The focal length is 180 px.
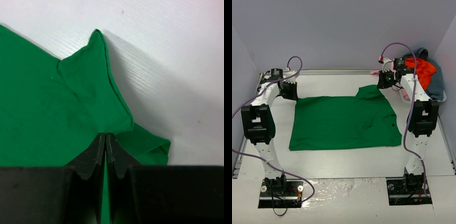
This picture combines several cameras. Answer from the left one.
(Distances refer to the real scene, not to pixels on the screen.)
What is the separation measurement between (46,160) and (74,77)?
13.9 cm

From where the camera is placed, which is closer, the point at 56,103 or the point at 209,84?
the point at 209,84

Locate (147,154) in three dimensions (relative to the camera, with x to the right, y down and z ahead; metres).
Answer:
(0.049, 0.059, 0.257)

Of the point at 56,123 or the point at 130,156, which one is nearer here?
the point at 130,156

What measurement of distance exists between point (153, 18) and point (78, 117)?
6.74 inches

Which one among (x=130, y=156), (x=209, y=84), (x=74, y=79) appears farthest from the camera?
(x=74, y=79)

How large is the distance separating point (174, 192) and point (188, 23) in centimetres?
25.3

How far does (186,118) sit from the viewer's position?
0.243m

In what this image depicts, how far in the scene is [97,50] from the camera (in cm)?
24.6

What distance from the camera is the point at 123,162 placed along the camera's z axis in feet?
0.281

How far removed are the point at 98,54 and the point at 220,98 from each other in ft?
0.544

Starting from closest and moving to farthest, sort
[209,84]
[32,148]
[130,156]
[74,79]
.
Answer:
[130,156] → [209,84] → [74,79] → [32,148]

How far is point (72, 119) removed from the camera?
27.6cm

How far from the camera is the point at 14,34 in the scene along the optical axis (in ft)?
0.914

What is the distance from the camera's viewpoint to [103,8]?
0.252 metres

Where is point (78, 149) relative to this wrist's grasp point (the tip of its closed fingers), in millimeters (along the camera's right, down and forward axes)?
(-45, 36, 129)

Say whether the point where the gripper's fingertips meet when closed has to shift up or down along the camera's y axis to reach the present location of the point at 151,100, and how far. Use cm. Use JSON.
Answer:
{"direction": "up", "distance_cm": 3.6}

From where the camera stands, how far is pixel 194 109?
0.241 metres

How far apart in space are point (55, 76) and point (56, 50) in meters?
0.039

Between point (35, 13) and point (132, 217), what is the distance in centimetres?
31.7

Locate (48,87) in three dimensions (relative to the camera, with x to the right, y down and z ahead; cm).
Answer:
(-9.7, -3.7, 27.7)

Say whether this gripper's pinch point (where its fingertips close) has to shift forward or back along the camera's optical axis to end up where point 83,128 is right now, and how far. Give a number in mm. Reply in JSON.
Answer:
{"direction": "forward", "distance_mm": 124}

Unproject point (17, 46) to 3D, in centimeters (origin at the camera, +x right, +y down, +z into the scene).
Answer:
(-14.8, -10.2, 27.9)

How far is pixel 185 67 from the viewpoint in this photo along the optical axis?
0.782 feet

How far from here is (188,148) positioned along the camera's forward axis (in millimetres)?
246

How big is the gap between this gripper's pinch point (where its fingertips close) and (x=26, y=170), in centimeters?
11.7
